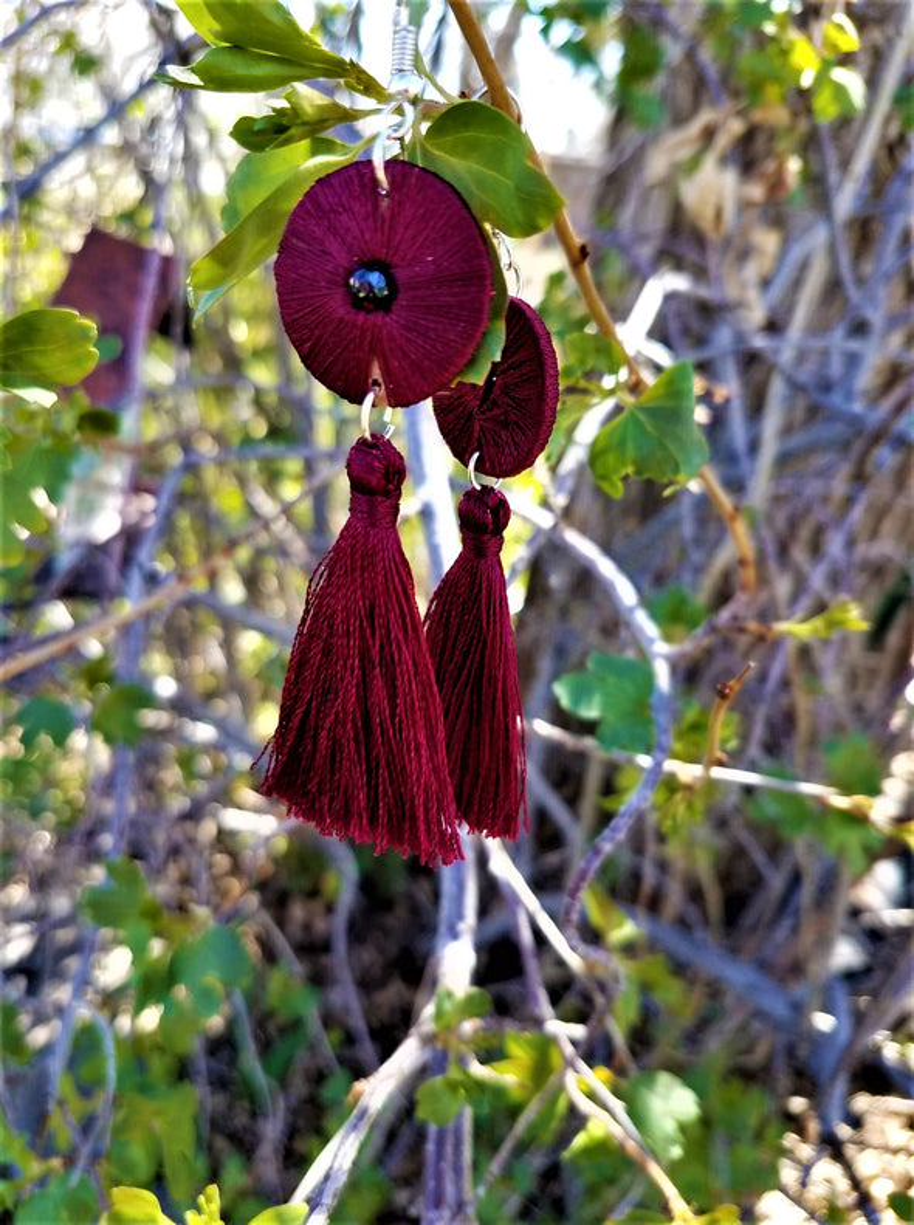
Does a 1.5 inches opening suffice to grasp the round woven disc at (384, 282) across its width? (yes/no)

yes

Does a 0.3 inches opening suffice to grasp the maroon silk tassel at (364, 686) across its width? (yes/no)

no

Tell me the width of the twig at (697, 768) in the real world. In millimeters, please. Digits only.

3

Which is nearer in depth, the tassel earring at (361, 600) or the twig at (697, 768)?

tassel earring

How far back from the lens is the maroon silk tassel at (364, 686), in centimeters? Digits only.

19.8

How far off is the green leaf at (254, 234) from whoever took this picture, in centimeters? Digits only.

18.8

